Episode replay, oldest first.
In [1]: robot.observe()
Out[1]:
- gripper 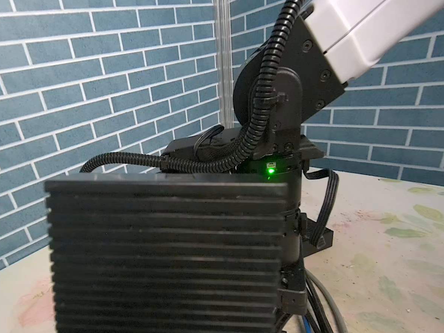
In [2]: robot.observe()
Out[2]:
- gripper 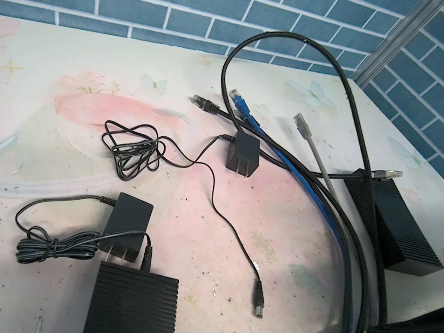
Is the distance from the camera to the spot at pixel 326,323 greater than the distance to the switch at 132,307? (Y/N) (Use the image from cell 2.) Y
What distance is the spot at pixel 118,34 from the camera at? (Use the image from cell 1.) 0.591 metres
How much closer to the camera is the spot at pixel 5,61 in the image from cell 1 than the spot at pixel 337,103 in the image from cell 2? 0.245 metres
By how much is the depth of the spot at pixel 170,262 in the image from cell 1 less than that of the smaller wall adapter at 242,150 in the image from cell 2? 0.285 metres
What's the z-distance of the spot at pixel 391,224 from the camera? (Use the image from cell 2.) 0.398 metres
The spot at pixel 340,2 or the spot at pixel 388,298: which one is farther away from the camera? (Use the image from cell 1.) the spot at pixel 388,298
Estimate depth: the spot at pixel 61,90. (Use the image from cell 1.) 0.501 metres
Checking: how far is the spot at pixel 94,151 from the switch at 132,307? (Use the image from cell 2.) 0.171 metres
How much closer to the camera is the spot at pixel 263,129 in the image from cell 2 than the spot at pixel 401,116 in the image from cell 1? 0.236 metres
